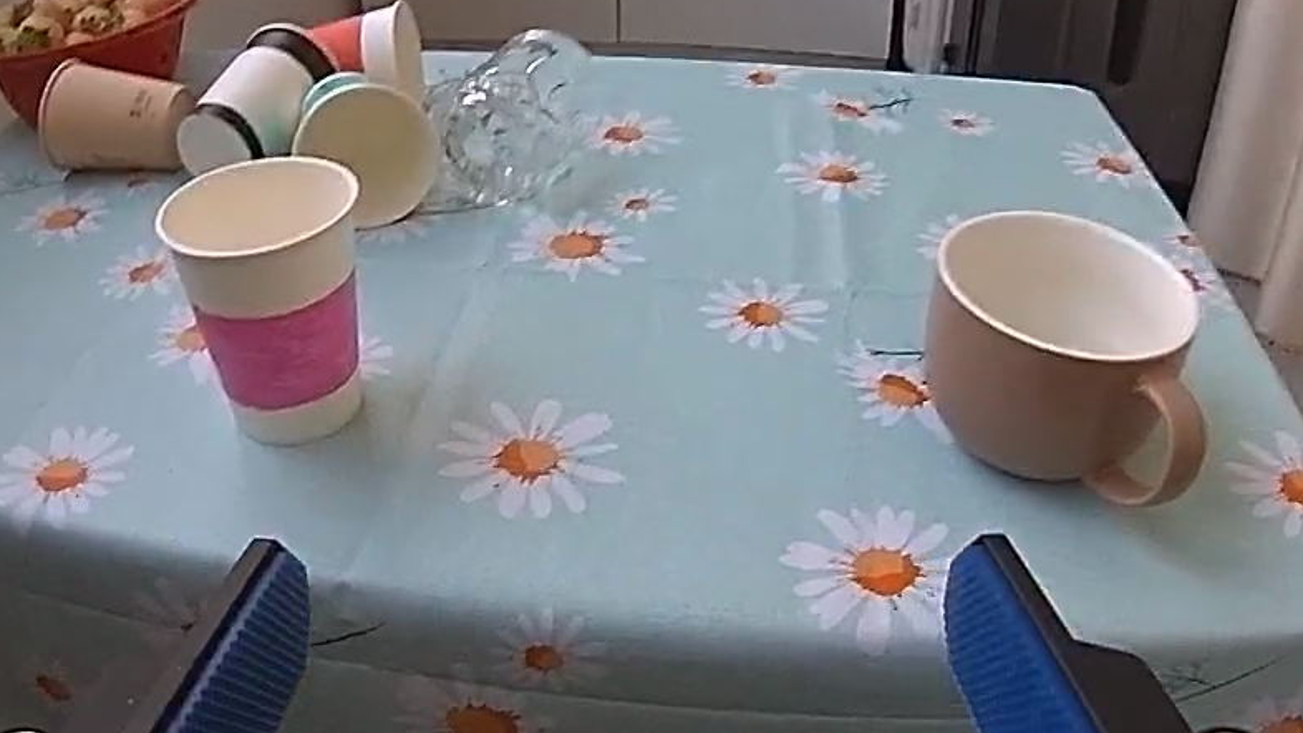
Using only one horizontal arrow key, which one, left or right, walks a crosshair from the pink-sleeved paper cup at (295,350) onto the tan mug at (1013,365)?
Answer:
Right.
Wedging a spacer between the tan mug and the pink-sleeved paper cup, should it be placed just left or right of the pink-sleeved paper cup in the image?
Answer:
Right.
